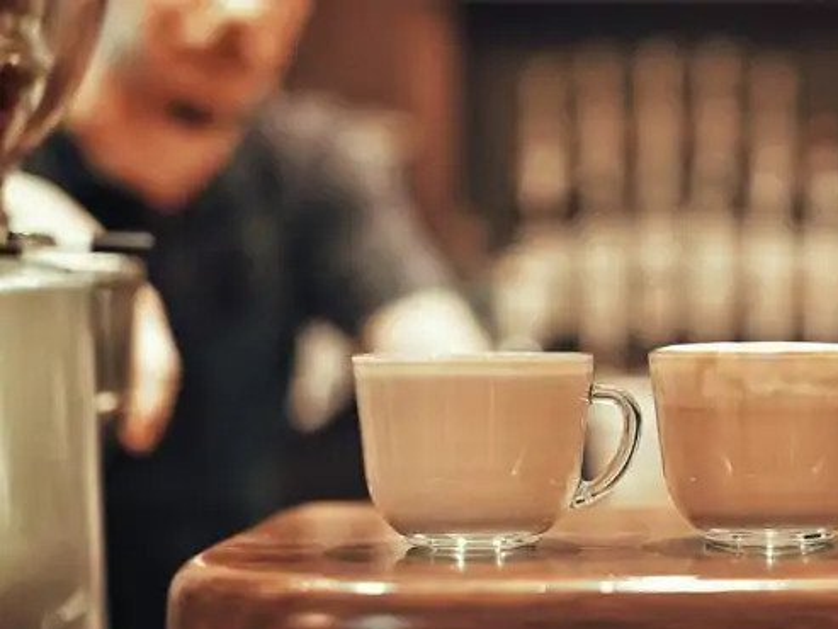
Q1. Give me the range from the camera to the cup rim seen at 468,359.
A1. Approximately 93.9 cm.

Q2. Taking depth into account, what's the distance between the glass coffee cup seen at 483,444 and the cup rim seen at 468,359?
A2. Approximately 3.3 cm.

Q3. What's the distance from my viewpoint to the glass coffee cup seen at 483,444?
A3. Approximately 94.0 cm.

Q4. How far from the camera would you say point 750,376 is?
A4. Approximately 94.2 cm.

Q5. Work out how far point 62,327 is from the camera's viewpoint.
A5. Approximately 103.7 cm.

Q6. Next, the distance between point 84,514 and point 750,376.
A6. Approximately 31.5 cm.

